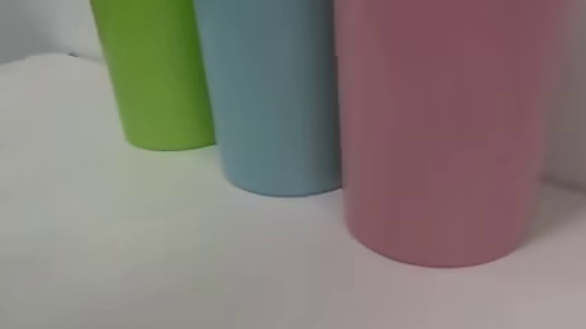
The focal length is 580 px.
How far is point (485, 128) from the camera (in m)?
0.36
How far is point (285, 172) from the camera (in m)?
0.52
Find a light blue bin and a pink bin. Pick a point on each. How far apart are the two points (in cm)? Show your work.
Light blue bin: at (262, 0), depth ~ 43.1 cm
Pink bin: at (448, 53), depth ~ 33.8 cm
Difference in the image plane ~ 13.3 cm
Depth difference = 43.1 - 33.8 = 9.3 cm
Straight-line distance = sqrt(difference in the image plane**2 + depth difference**2) = sqrt(13.3**2 + 9.3**2) = 16.2 cm
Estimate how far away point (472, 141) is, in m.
0.37
